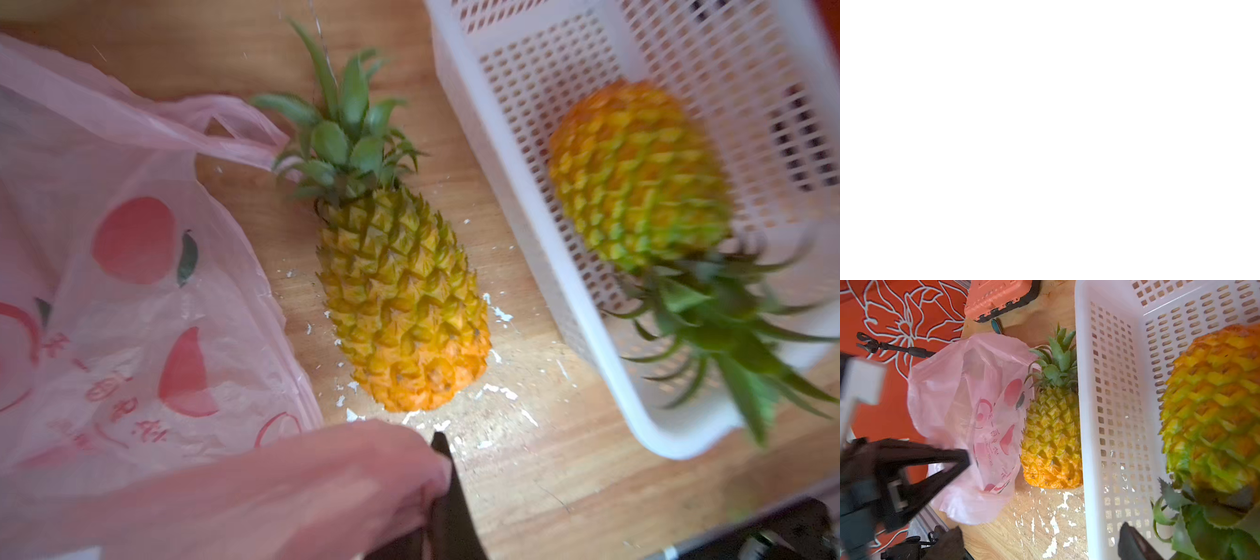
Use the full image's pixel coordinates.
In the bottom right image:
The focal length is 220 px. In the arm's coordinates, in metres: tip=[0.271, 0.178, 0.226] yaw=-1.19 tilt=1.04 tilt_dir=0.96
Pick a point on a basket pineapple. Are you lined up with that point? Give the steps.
Basket pineapple: pixel (1244, 413)
Spot straight below the gripper: (1174, 516)
Error right in the image: about 0.077 m
Error up in the image: about 0.063 m
Image right, in the arm's axes = (cos(yaw), sin(yaw)) = (cos(-1.19), sin(-1.19)) = (0.372, -0.928)
Image up, in the arm's axes = (-sin(yaw), cos(yaw)) = (0.928, 0.372)
Move = error right * image right + error up * image up = 0.077 * (0.372, -0.928) + 0.063 * (0.928, 0.372) = (0.087, -0.048) m
New position = tip + move = (0.271, 0.178) + (0.087, -0.048) = (0.358, 0.130) m
Distance to move = sqrt(0.087^2 + (-0.048)^2) = 0.099 m
Lined up (within 0.02 m)? 0.099 >= 0.02, so no
